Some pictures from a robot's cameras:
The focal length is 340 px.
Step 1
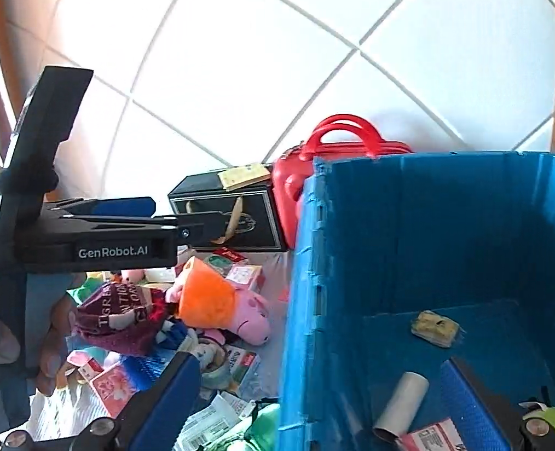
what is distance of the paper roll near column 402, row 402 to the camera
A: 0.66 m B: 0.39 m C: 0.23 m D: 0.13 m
B
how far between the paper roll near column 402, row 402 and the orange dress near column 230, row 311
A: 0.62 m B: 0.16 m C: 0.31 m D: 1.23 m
C
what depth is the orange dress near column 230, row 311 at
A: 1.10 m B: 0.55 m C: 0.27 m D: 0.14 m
B
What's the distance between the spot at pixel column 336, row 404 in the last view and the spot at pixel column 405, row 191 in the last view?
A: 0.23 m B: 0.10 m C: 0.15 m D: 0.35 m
D
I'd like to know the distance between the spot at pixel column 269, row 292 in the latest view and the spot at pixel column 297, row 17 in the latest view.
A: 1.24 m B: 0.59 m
B
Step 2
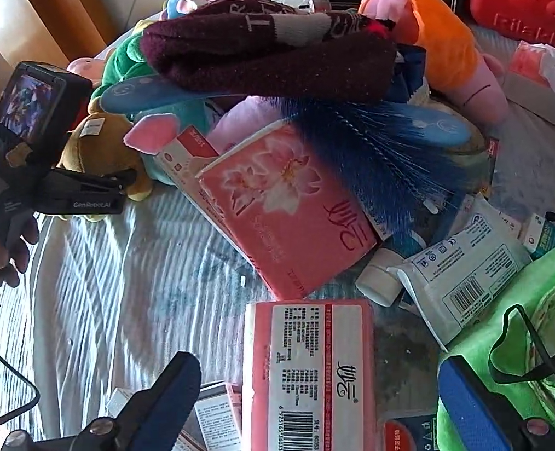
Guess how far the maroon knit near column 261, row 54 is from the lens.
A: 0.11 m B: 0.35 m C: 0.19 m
C
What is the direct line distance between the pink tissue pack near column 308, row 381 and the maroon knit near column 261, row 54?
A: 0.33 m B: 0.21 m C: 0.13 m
B
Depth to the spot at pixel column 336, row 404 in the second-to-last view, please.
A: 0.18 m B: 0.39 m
A
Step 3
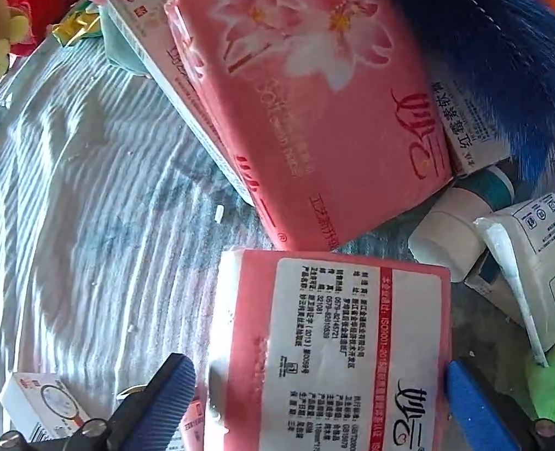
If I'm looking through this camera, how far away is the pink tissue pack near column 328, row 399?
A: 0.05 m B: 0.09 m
B
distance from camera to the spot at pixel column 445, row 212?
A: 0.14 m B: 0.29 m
A
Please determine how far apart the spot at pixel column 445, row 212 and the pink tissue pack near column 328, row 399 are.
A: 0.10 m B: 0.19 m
A
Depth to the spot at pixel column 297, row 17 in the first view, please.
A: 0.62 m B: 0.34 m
A
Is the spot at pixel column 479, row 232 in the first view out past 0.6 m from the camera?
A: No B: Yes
A
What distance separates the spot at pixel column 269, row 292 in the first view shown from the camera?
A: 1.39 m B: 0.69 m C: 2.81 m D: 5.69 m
B
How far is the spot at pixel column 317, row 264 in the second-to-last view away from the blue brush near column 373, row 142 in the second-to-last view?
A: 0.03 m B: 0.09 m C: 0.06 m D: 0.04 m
B
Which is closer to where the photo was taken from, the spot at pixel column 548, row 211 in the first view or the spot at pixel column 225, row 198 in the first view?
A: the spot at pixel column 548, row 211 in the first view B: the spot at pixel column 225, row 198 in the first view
A
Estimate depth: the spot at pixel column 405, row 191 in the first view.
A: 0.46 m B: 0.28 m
A
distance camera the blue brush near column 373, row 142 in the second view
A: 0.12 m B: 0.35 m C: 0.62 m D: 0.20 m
D
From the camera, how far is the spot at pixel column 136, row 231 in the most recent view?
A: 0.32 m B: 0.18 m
B
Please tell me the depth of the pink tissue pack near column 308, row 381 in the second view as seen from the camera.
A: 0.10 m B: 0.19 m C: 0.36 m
B
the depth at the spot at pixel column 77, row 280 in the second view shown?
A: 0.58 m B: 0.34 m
B
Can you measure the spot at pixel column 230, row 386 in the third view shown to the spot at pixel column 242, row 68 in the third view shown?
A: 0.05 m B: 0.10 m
B
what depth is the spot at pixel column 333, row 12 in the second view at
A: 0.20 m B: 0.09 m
A
